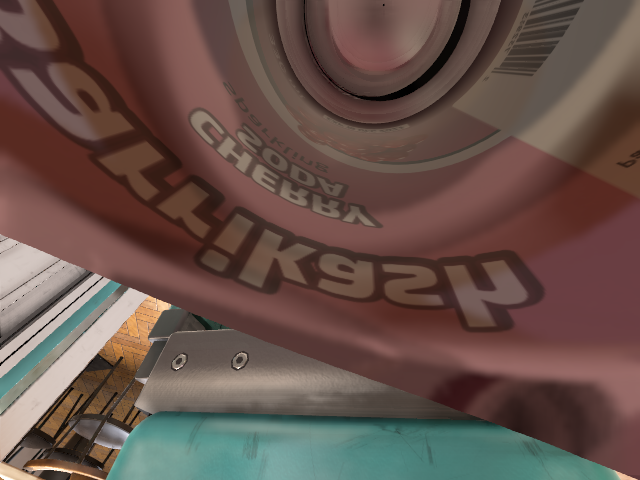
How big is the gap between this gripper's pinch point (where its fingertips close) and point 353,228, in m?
0.09

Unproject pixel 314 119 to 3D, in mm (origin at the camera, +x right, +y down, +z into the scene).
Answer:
(-2, -36, 79)

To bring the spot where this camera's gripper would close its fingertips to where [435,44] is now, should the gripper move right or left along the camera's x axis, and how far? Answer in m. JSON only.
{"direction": "right", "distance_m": 0.023}

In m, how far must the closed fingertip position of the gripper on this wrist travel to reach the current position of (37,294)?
0.46

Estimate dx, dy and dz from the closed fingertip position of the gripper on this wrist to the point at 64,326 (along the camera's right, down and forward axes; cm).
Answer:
(-37.5, 12.5, 24.8)

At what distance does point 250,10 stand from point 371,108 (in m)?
0.05

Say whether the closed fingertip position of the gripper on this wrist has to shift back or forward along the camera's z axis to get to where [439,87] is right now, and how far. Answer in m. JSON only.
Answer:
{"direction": "back", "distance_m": 0.041}

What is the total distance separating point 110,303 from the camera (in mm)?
455

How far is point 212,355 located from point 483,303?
0.219 ft

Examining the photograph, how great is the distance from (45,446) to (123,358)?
0.75m

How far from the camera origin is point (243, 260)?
2.5cm

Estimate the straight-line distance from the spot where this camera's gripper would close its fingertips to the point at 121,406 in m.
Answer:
3.40

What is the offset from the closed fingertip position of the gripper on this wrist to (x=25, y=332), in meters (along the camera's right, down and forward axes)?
(-0.363, 0.112, 0.187)

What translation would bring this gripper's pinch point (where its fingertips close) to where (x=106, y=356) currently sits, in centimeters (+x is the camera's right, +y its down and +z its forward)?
(-161.6, 87.7, 187.3)

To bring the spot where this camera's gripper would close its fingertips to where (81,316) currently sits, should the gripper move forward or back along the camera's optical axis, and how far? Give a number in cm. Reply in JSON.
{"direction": "forward", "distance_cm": 26.9}

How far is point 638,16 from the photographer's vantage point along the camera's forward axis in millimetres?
37

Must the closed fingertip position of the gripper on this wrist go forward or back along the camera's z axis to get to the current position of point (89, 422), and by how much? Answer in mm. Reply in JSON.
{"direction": "forward", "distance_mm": 1387}

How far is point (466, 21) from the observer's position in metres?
0.08

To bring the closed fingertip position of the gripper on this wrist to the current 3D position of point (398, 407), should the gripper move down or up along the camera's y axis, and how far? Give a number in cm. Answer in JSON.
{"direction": "down", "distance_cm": 3.5}

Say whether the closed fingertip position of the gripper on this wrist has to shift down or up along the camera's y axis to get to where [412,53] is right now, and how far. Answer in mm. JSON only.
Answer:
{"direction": "up", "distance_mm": 56}
